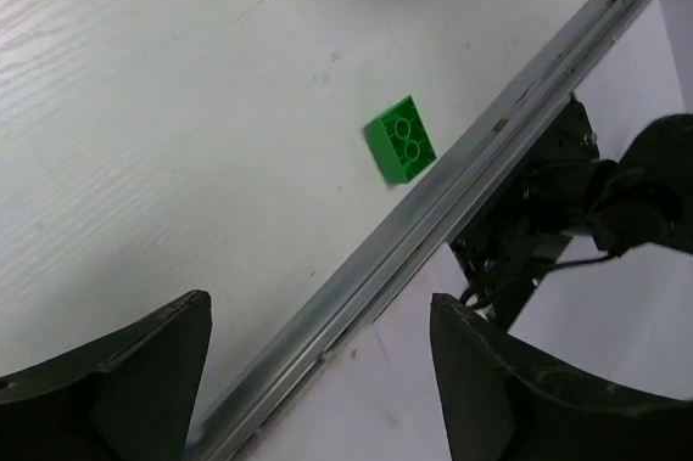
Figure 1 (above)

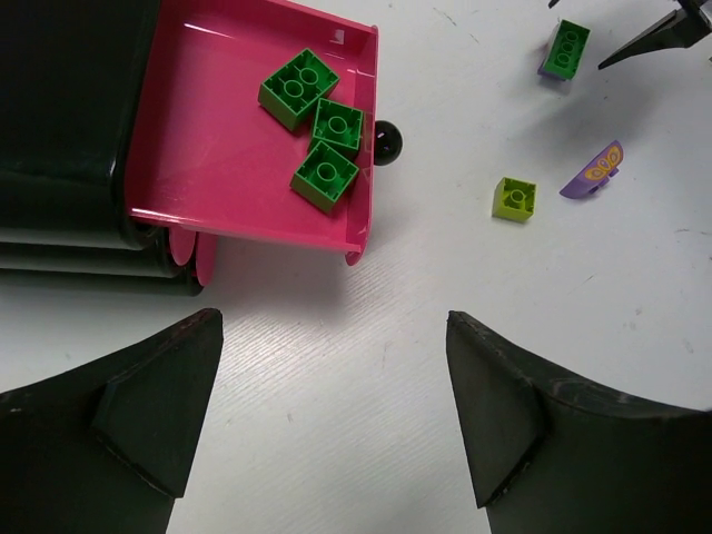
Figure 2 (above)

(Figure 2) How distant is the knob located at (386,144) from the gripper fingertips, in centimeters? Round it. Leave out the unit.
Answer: 18
